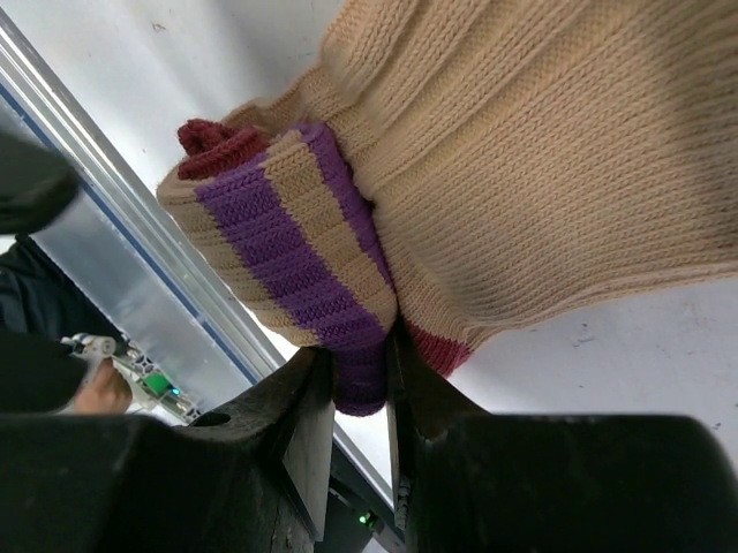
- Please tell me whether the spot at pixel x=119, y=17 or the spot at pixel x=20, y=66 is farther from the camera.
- the spot at pixel x=20, y=66
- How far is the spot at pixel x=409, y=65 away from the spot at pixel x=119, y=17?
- roughly 0.125 m
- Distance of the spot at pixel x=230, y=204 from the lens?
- roughly 0.094 m
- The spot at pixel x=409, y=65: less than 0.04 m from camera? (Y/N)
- N
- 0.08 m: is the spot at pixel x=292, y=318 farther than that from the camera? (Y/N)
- Y
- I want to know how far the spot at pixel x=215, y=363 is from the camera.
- roughly 0.384 m
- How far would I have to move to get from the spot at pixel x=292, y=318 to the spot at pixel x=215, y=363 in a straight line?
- roughly 0.302 m
